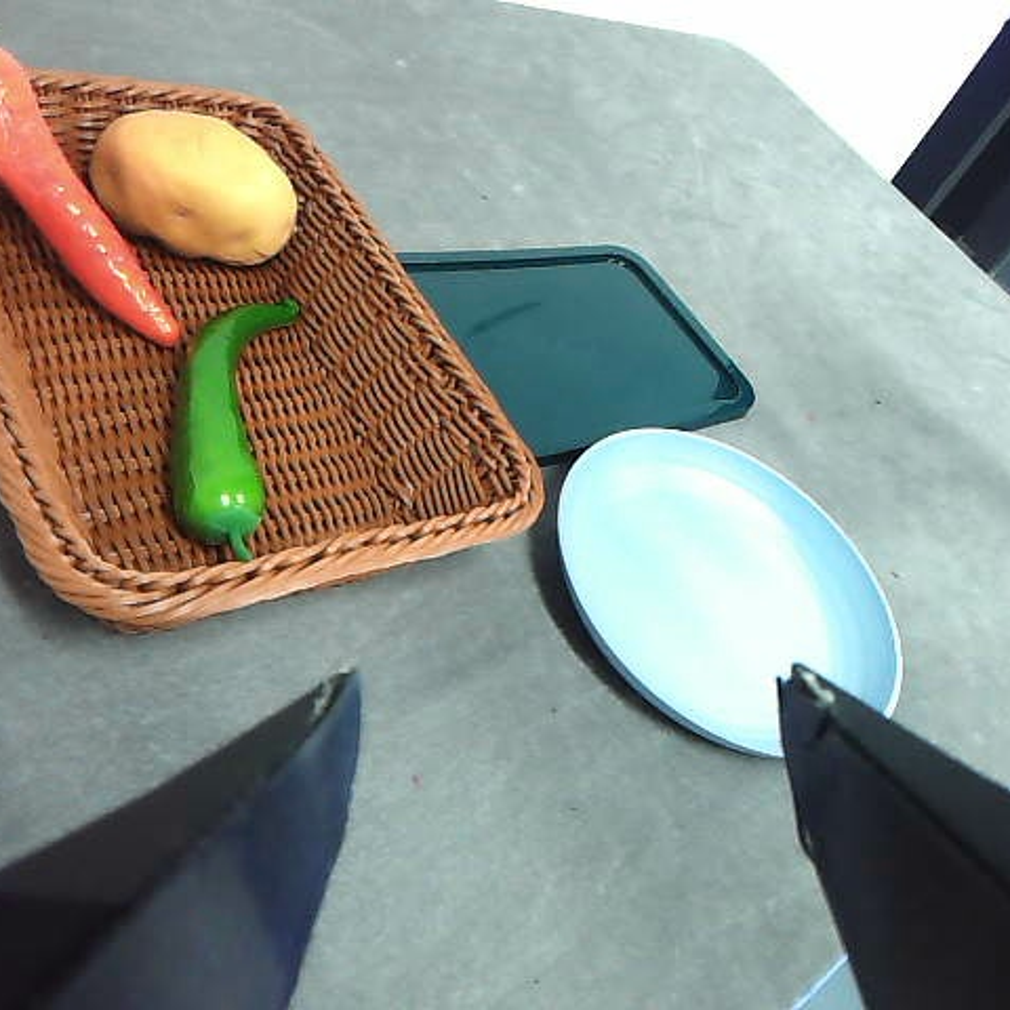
how wide the potato seen at 194,186 is?
(A) 32 mm
(B) 64 mm
(C) 23 mm
(D) 45 mm
B
Which has more distance from the camera: the green pepper seen at 215,432 or the dark green tray seen at 569,337?
(A) the green pepper
(B) the dark green tray
B
